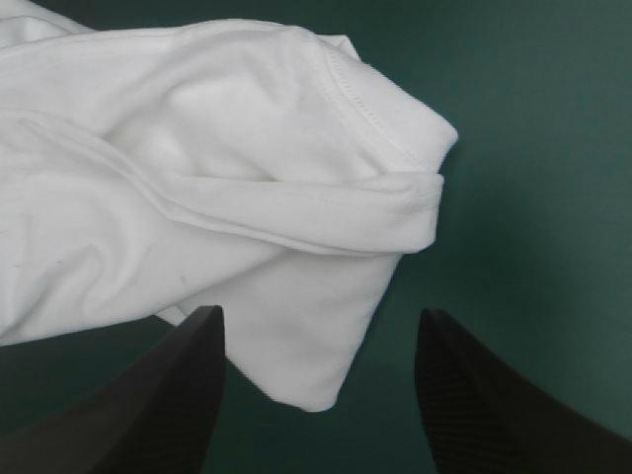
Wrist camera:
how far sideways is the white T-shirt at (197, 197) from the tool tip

Close to 50 millimeters left.

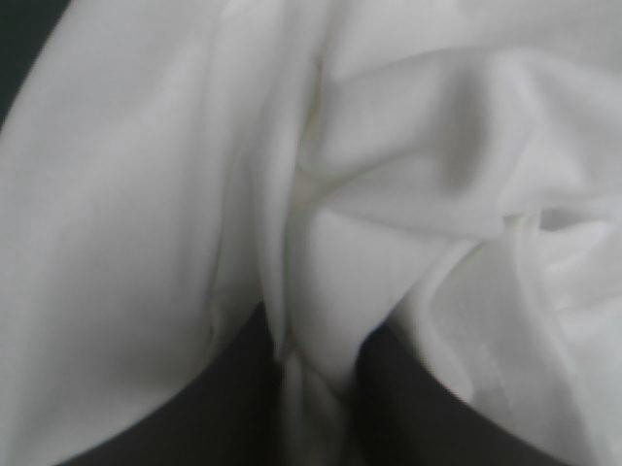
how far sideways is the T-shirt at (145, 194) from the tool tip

Close to 42 millimeters left.

